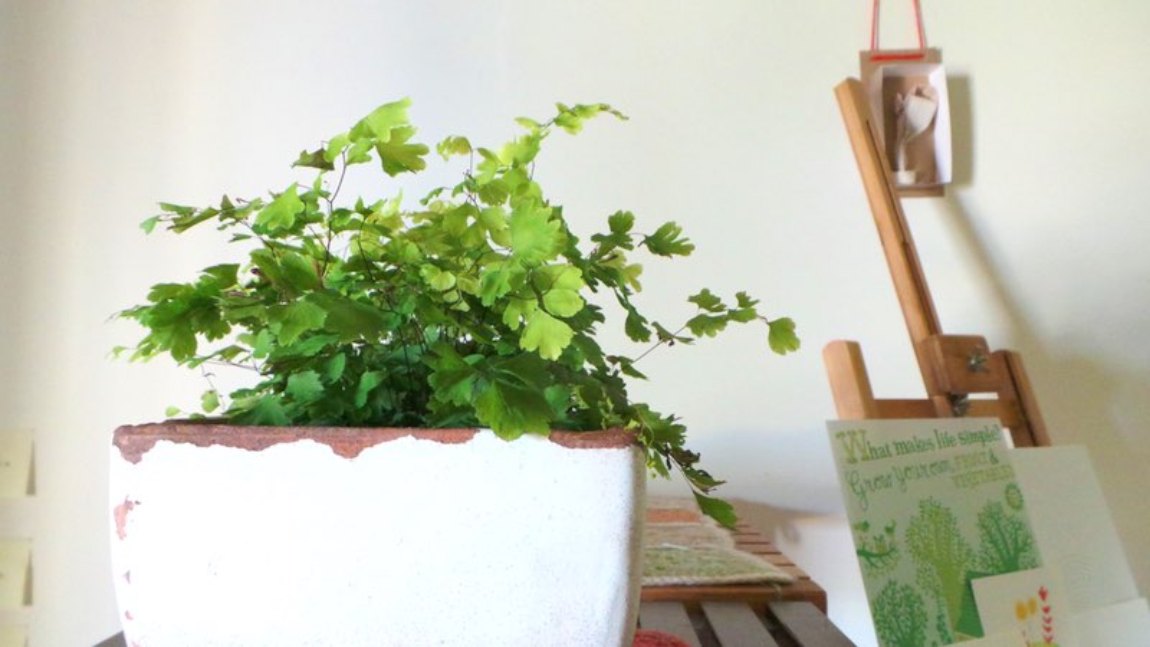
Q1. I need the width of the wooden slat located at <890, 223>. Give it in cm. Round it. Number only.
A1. 2

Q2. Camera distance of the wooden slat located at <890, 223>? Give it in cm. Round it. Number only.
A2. 86

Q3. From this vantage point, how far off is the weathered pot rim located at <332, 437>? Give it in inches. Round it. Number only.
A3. 17

